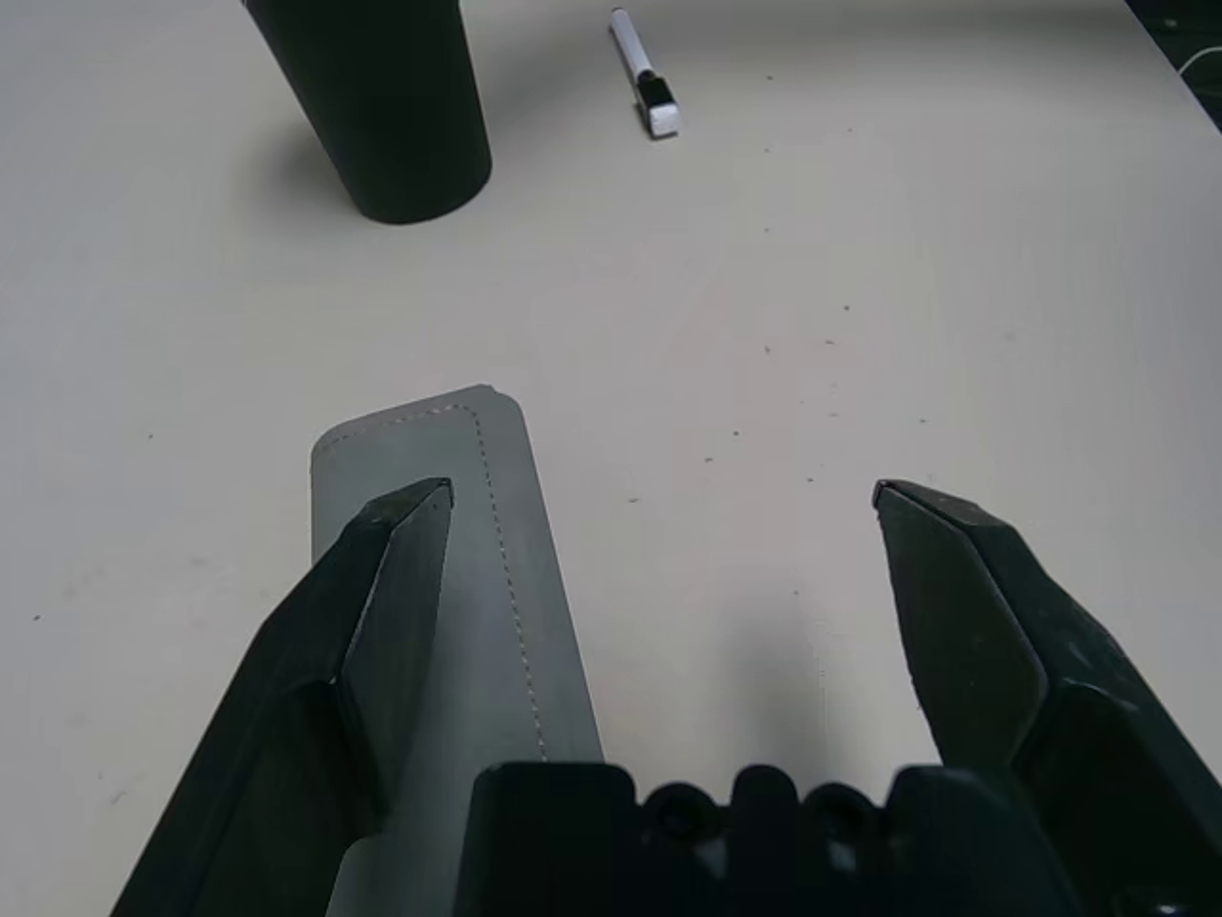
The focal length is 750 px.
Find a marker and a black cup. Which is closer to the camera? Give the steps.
Marker: pixel (659, 109), depth ~ 30.3 cm
Black cup: pixel (379, 75), depth ~ 24.7 cm
Comparison: 24.7 < 30.3
Closer to the camera: black cup
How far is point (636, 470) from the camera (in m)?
0.209
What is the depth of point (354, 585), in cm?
9.1
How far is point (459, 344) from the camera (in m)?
0.250
